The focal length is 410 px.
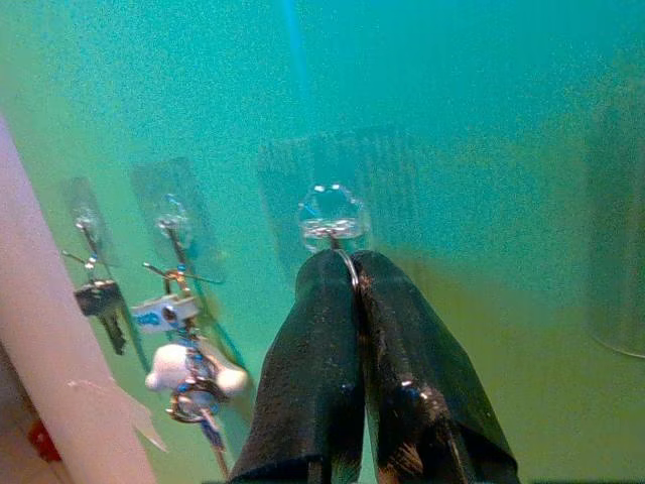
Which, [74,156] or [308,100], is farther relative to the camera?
[74,156]

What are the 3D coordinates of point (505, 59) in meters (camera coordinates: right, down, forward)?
(0.037, -0.036, 0.080)

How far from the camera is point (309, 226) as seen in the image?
131mm

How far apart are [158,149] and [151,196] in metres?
0.027

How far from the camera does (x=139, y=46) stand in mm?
152

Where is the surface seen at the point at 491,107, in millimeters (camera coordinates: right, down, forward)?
(36, -28, 85)

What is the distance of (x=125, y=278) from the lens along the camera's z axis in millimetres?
245

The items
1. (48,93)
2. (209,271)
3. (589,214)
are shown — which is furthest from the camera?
(48,93)

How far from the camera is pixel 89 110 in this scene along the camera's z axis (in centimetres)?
19.6

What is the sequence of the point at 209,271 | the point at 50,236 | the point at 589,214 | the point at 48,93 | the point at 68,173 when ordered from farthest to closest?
the point at 50,236
the point at 68,173
the point at 48,93
the point at 209,271
the point at 589,214

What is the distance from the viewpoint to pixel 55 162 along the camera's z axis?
249mm

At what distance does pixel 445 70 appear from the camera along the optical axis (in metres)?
0.088

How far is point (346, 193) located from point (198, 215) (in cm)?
7.8

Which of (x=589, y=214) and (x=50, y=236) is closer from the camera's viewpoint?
(x=589, y=214)

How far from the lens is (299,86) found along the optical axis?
0.113 meters

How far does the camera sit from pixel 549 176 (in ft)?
0.272

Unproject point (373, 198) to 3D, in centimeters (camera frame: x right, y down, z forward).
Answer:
(1.5, -1.1, 11.2)

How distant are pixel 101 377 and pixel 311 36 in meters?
0.400

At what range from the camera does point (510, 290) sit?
0.098 metres

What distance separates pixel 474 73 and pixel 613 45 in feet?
0.079

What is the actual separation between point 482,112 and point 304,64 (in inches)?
1.96

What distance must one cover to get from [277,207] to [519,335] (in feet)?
0.269

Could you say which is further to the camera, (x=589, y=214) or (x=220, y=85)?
(x=220, y=85)
